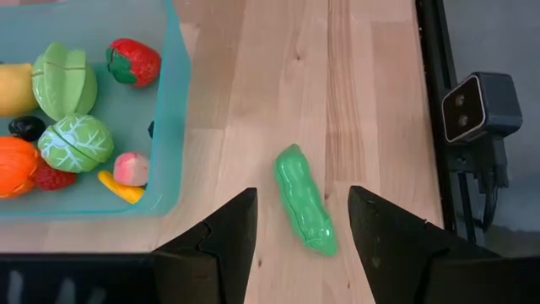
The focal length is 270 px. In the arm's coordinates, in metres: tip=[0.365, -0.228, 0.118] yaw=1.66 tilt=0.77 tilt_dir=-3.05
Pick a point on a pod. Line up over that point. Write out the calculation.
Pod: pixel (305, 200)
Where the gripper would land: (286, 238)
Gap right in the picture ≈ 0.012 m
Gap up in the picture ≈ 0.023 m
Picture right, in the arm's axes = (cos(yaw), sin(yaw)) = (cos(1.66), sin(1.66)) = (-0.089, 0.996)
Picture up, in the arm's axes = (-sin(yaw), cos(yaw)) = (-0.996, -0.089)
Move = gap right * picture right + gap up * picture up = 0.012 * (-0.089, 0.996) + 0.023 * (-0.996, -0.089) = (-0.024, 0.010) m
Goal = tip + move = (0.365, -0.228) + (-0.024, 0.010) = (0.341, -0.218) m
Length of the move = sqrt((-0.024)^2 + 0.010^2) = 0.026 m
Lined up already (within 0.02 m)? 0.026 >= 0.02, so no
